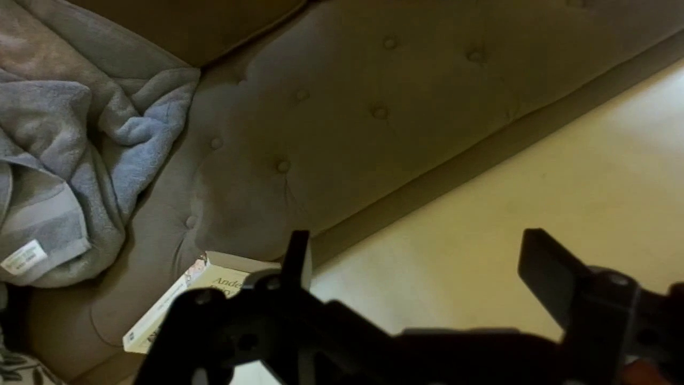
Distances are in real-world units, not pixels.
- Can you measure the spot at [181, 141] to the spot at [646, 324]? Roughly is fine. Say it as you would aloud.
- Sixty-four centimetres
- I'm wondering how far the spot at [502, 17] is from the spot at [120, 268]. Roughly is fine. Say it as you would aloud.
- Sixty-four centimetres
- Is the spot at [120, 268] or is the spot at [181, 141] the farther one from the camera?
- The spot at [181, 141]
- Say which is nearer to the lens: the spot at [646, 324] or the spot at [536, 59].
- The spot at [646, 324]
- Find the depth of the spot at [502, 17]. Roughly is fine. Say it as you would aloud.
- Fifty-six centimetres
- depth of the spot at [68, 92]
Roughly is fine. Say it as you would aloud.
- Fifty-four centimetres
- the depth at the spot at [236, 194]? Roughly is fine. Say it as you would aloud.
- Fifty-five centimetres
